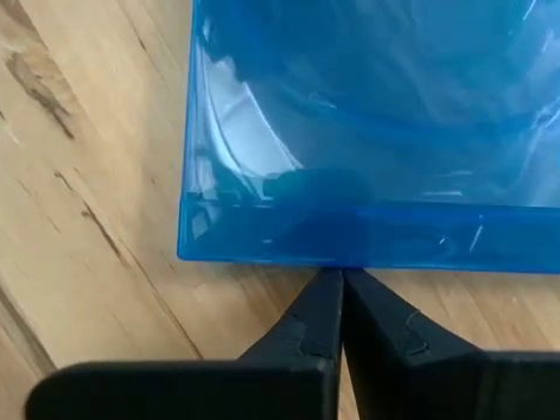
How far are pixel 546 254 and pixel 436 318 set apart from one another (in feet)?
0.113

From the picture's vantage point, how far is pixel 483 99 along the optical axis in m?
0.101

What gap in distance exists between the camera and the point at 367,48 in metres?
0.103

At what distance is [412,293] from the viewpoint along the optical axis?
0.102m

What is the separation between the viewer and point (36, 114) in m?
0.106

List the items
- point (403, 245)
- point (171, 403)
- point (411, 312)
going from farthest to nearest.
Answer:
point (403, 245) > point (411, 312) > point (171, 403)

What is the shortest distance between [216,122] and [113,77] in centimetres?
3.1

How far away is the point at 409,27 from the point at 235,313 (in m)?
0.091

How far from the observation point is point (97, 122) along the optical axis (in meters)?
0.106

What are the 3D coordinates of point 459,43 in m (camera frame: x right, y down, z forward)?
(0.049, -0.046, 0.102)

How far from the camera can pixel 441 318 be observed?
0.333 feet

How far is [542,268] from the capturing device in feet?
0.325

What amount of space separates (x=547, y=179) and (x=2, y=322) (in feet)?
0.495

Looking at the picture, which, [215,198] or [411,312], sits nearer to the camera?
[411,312]

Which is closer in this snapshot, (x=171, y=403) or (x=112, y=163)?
(x=171, y=403)

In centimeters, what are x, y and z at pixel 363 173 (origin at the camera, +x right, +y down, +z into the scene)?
(2.3, -1.0, 10.2)

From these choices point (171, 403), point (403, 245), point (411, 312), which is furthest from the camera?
point (403, 245)

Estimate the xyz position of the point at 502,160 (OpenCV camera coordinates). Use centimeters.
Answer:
(6.1, -1.3, 10.1)

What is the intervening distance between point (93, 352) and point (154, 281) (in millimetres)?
25

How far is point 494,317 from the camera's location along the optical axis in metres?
0.101

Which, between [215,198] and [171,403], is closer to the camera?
[171,403]

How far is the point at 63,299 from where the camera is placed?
10.4 centimetres

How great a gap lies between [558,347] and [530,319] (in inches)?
0.42
